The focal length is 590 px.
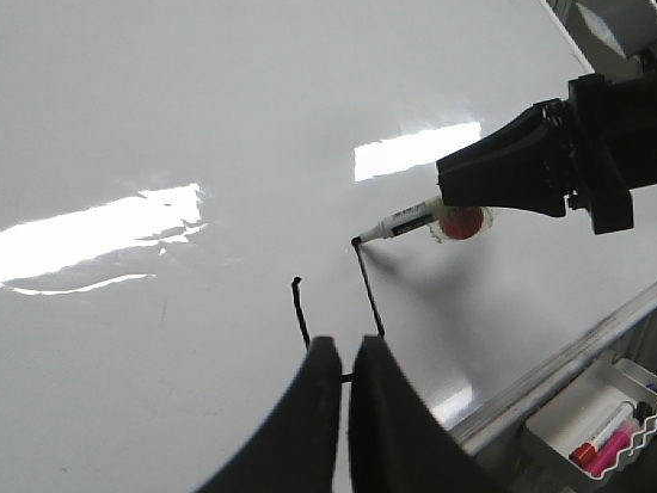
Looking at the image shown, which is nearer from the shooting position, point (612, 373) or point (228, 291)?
point (228, 291)

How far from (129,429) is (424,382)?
7.01 inches

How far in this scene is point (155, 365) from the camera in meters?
0.279

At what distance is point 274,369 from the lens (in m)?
0.311

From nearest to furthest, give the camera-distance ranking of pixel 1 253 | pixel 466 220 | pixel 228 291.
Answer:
pixel 1 253 → pixel 228 291 → pixel 466 220

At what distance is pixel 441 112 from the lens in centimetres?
52.6

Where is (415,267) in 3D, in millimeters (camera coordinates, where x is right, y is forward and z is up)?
(60, 408, -15)

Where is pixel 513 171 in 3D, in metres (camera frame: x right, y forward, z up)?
(0.107, 0.337, 0.044)

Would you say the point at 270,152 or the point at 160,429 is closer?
the point at 160,429

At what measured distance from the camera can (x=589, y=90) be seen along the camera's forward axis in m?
0.321

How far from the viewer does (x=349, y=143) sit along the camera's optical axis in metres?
0.432

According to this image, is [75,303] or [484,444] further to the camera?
[484,444]

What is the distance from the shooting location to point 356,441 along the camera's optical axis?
97 mm

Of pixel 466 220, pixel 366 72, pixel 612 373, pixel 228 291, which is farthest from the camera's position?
pixel 612 373

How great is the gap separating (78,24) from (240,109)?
10.4 centimetres

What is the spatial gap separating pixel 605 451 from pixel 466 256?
1.046ft

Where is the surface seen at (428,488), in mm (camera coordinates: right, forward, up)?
(11, 67, -27)

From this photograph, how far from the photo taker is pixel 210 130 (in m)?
0.361

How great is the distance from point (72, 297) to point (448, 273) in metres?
0.254

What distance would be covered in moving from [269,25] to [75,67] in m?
0.164

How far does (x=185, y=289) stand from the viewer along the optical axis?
304 millimetres

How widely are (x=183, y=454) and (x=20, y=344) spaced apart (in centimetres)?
8.3

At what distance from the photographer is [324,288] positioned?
355mm
